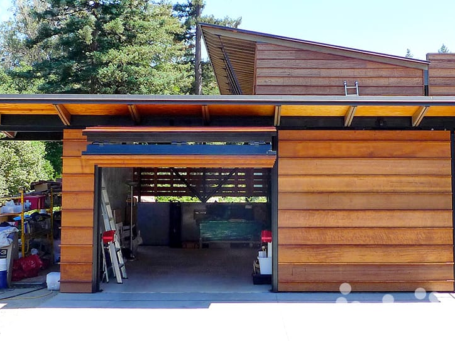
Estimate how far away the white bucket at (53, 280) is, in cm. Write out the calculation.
Edge pixels: (53, 271), (53, 290)
Real span ≈ 30.1 cm
Apparent span = 290 - 271 = 19 px
Focal length ≈ 510 px
Distance from the camera = focal length * real span / apparent span = 510 * 30.1 / 19 = 807.9 cm
